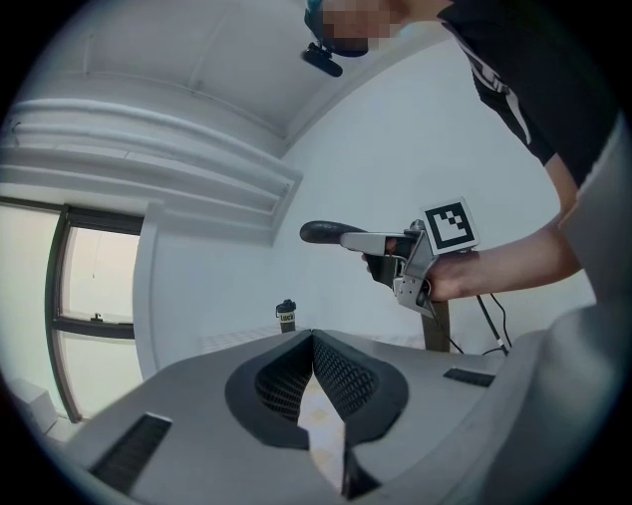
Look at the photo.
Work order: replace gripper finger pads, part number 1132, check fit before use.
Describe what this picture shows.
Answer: A fisheye view over a gripper's dark textured fingers shows a person in a white room holding a handheld device with a square black-and-white marker on it, with a bottle and a window in the background.
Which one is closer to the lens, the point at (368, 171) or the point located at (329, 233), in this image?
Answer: the point located at (329, 233)
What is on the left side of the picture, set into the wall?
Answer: A dark-framed window
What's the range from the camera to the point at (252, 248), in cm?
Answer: approx. 121.2 centimeters
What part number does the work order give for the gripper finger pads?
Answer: The work order gives part number 1132.
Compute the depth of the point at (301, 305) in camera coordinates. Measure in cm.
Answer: approx. 104.8 centimeters
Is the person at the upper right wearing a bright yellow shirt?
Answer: No, the shirt is black with some white on it.
